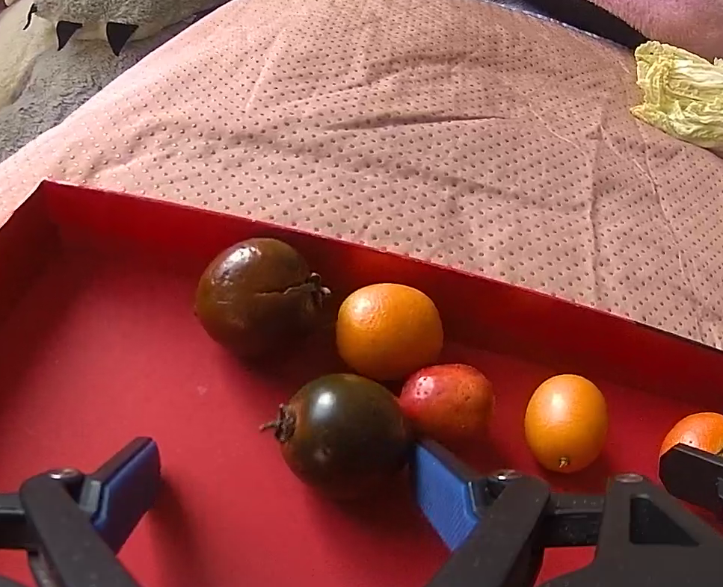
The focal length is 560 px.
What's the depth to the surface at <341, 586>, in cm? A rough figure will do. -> 14 cm
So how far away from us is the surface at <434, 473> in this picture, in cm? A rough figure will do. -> 13 cm
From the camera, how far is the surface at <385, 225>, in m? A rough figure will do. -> 0.25 m
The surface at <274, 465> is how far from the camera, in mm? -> 166 mm
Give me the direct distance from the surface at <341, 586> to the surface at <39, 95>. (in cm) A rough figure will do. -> 70 cm
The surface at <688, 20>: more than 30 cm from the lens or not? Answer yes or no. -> Yes
